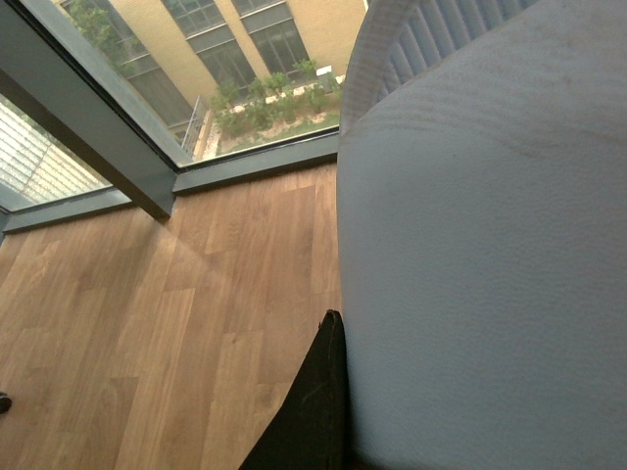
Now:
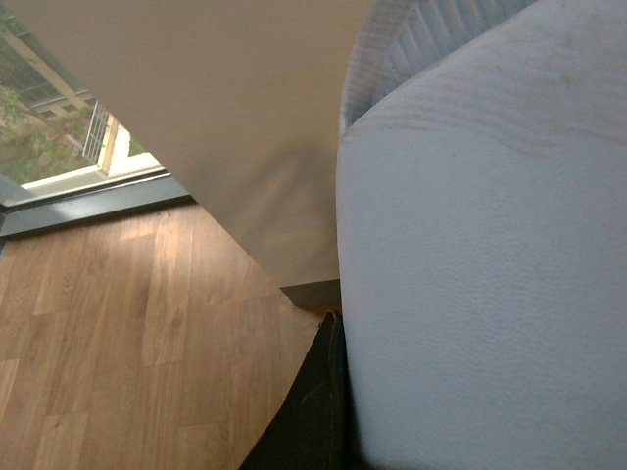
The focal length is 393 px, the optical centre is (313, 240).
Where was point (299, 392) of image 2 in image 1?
on the gripper
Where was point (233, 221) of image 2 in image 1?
hidden
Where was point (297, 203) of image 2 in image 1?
hidden
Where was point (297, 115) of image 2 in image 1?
hidden
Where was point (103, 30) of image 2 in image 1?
out of view
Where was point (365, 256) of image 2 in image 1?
moved
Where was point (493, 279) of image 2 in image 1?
moved
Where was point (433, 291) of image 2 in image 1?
moved
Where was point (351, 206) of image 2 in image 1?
moved
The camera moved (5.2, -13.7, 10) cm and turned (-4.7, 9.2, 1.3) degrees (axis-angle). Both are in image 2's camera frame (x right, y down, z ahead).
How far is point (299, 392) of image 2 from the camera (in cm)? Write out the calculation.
Match in image 1: it moves with the camera, so can't triangulate
Estimated depth ~ 7.0 cm
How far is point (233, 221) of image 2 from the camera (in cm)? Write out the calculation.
Match in image 1: hidden, so can't triangulate
Estimated depth ~ 48.7 cm
